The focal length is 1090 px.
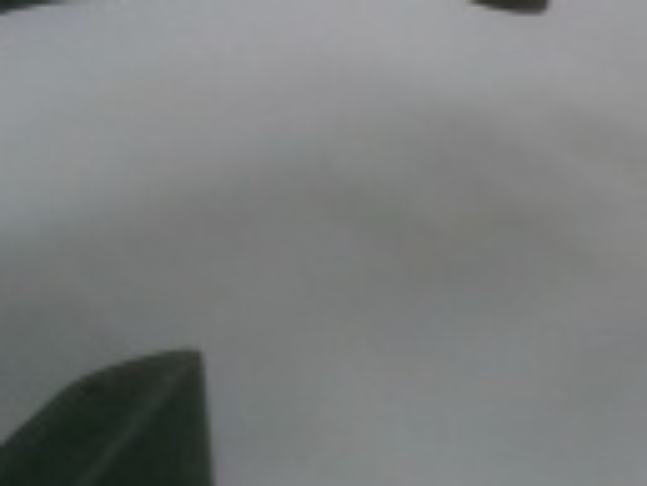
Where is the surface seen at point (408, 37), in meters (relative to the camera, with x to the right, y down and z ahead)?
(0.034, -0.077, 0.421)

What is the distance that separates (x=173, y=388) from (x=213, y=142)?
11.83 inches

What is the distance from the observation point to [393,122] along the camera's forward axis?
37.4 centimetres

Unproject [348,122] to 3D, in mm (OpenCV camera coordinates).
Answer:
(10, -40, 380)

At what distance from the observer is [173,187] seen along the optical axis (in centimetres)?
36.9

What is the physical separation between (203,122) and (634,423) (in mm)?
209

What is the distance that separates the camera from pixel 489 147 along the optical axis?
0.351 metres

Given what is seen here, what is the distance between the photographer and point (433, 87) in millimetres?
388

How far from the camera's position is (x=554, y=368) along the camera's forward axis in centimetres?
26.4

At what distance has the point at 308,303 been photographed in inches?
12.04

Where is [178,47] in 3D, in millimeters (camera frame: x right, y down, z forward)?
(-54, -76, 452)

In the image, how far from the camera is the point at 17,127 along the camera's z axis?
422mm

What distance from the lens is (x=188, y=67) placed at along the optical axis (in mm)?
437

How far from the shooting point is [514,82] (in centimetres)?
38.1
